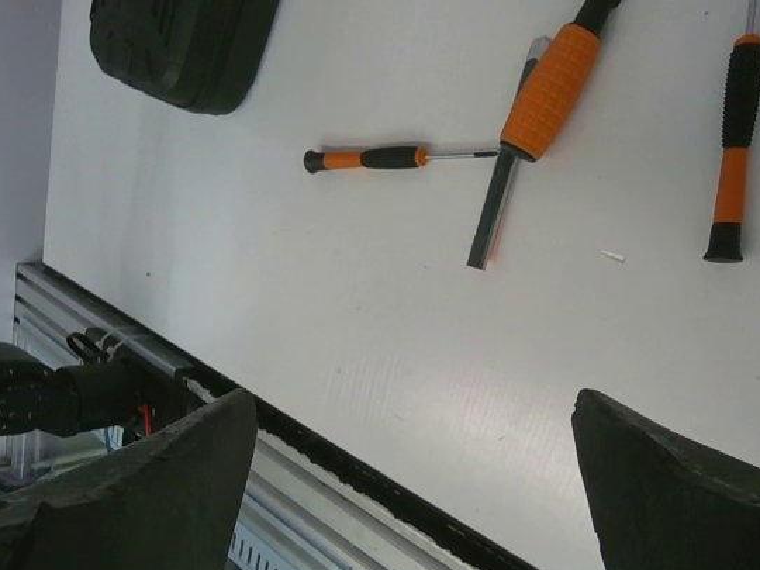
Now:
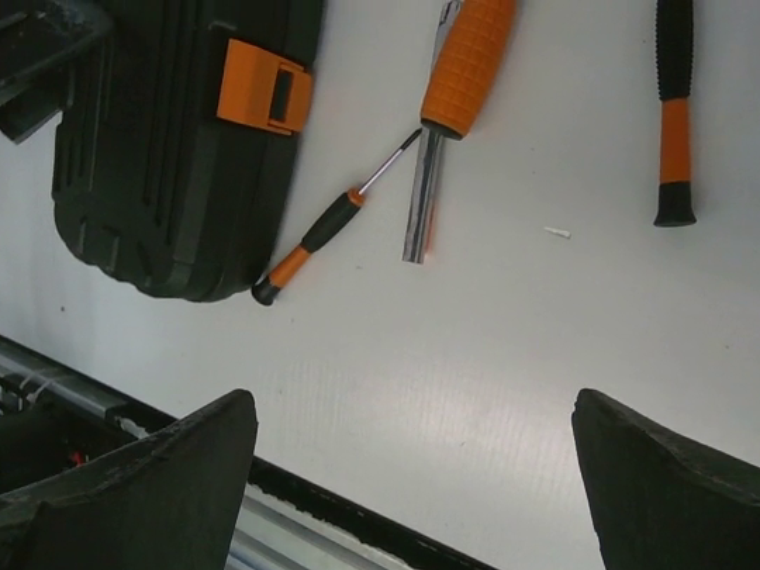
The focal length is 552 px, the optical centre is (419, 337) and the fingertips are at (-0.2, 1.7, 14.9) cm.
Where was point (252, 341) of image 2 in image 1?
[319, 322]
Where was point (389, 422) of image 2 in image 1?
[435, 411]
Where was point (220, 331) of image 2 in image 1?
[292, 311]
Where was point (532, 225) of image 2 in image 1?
[590, 246]
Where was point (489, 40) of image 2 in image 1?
[570, 76]
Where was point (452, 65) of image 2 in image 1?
[535, 96]
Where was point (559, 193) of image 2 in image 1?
[619, 219]
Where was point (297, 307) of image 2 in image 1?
[365, 296]
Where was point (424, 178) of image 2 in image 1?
[496, 194]
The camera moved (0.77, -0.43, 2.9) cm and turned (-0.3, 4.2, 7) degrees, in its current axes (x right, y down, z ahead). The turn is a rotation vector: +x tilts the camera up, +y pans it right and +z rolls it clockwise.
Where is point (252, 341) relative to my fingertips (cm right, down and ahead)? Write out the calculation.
In image 1: (319, 322)
Lens distortion: small
With the camera's turn undone = (319, 322) rotated by (0.3, -4.2, -7) degrees = (275, 334)
Parallax in x = 275 - 252 = 23 px
Pixels from centre = 275 - 419 = -144 px
Depth = (focal length * move right - pixels from centre * move ahead) / parallax = (552 * 0.77 - (-144) * 2.9) / 23 = (425.04 - (-417.6)) / 23 = 842.64 / 23 = 36.6 cm
Right of the camera = (x - centre x) * depth / focal length = (252 - 419) * 36.6 / 552 = -11.1 cm
Down from the camera = (y - centre y) * depth / focal length = (341 - 337) * 36.6 / 552 = 0.3 cm
Offset = (right, down, depth) - fingertips = (-11.1, 0.3, 36.6) - (-0.2, 1.7, 14.9) = (-10.9, -1.4, 21.7) cm
Would closing now pinch that exact spot? no
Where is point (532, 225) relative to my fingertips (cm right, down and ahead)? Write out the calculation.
In image 1: (590, 246)
Lens distortion: small
With the camera's turn undone = (590, 246) rotated by (0.3, -4.2, -7) degrees = (535, 227)
Parallax in x = 535 - 532 = 3 px, too small to triangulate
Depth by eye ≈ 25.8 cm
Right of the camera = (x - centre x) * depth / focal length = (532 - 419) * 25.8 / 552 = 5.3 cm
Down from the camera = (y - centre y) * depth / focal length = (225 - 337) * 25.8 / 552 = -5.2 cm
Offset = (right, down, depth) - fingertips = (5.3, -5.2, 25.8) - (-0.2, 1.7, 14.9) = (5.5, -6.9, 10.9) cm
Would closing now pinch that exact spot? no
